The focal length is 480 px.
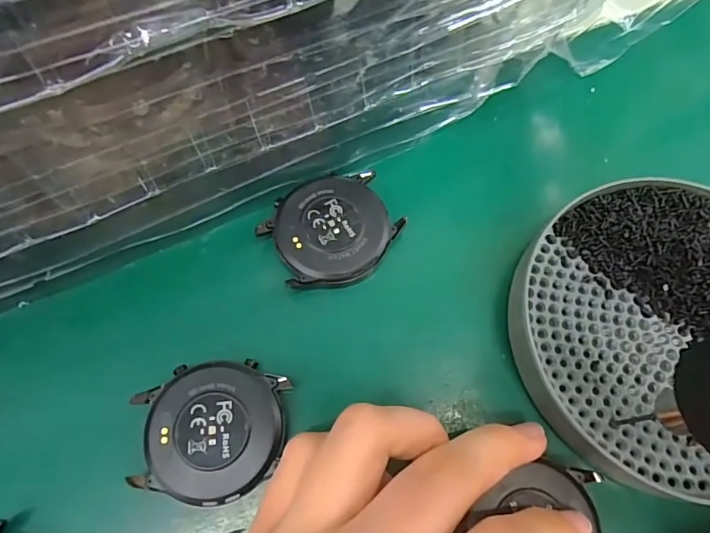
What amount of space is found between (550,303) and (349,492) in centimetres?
10.4

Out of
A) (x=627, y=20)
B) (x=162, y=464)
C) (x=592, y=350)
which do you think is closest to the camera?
(x=162, y=464)

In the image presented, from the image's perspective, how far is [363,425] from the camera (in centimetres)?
13.0

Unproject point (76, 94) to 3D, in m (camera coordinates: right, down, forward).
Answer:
(-0.080, -0.050, 0.137)

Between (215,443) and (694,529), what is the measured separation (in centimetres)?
16.3

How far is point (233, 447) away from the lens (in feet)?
0.504

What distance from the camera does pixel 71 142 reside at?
149mm

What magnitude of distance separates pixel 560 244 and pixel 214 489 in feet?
0.498

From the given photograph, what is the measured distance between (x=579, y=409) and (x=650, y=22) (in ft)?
0.511

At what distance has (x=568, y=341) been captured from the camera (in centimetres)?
17.4

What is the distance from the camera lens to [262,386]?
6.37 inches

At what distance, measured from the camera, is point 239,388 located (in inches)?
6.31

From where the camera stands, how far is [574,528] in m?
0.137

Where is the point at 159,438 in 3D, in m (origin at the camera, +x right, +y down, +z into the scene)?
(-0.063, 0.056, 0.154)

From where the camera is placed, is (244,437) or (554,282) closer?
(244,437)

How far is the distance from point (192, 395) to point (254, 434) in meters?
0.025

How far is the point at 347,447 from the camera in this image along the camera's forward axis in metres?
0.126

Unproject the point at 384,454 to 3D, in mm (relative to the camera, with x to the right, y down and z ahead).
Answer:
(8, 52, 132)

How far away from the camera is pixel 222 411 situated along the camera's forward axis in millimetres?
157

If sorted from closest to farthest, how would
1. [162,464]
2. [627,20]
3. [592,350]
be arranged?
[162,464]
[592,350]
[627,20]

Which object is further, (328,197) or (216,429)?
(328,197)

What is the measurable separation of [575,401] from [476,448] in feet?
0.171

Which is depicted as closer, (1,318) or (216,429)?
(216,429)
